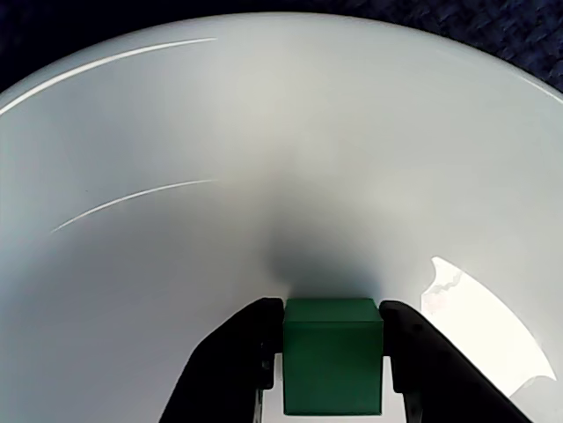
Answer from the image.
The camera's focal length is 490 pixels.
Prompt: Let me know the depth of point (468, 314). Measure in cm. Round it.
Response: That's 12 centimetres.

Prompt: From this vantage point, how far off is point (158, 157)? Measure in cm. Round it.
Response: Depth: 10 centimetres.

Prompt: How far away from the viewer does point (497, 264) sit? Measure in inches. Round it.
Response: Somewhere near 4 inches.

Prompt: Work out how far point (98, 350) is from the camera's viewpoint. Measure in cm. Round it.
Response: About 11 centimetres from the camera.

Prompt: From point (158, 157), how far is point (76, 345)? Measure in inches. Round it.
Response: Approximately 2 inches.

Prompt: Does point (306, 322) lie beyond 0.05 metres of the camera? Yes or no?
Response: yes

